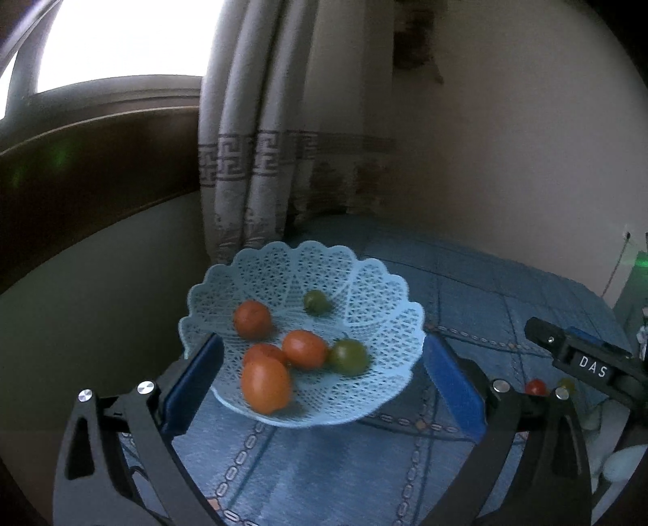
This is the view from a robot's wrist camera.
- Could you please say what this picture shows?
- It shows a pale blue lattice basket holding red-orange and green tomatoes on blue fabric, with black gripper jaws on either side, a curtain and window behind, and another gripper with a few more tomatoes at the right.
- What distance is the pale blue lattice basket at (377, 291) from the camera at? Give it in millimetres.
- 271 mm.
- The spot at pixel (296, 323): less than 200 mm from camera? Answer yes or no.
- No.
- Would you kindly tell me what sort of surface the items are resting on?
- They are resting on a blue, quilted-looking fabric with stitched, chain-like patterned lines.
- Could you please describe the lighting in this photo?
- The room is rather dim, with bright, overexposed daylight coming through the window at the upper left.
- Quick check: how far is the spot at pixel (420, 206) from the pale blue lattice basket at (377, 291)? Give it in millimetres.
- 975 mm.
